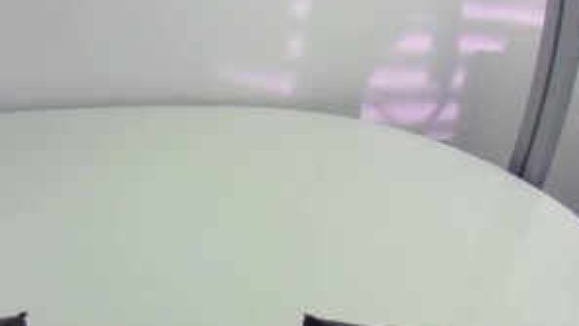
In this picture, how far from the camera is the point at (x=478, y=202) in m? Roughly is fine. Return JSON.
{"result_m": 0.55}
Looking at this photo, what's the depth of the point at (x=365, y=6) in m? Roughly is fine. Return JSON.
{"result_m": 0.73}
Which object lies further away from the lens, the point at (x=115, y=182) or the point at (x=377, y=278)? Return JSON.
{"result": "point at (x=115, y=182)"}
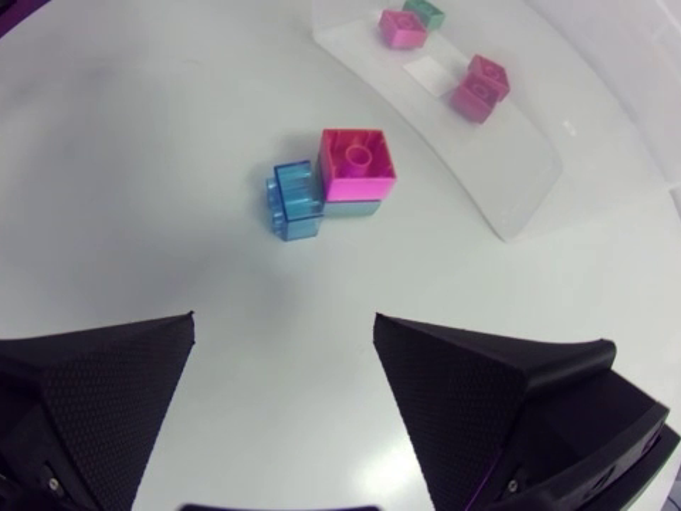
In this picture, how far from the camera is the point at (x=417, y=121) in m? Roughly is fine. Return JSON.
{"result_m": 0.22}
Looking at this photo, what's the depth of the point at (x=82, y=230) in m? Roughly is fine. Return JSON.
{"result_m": 0.15}
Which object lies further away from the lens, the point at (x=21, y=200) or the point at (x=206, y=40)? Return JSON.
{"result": "point at (x=206, y=40)"}
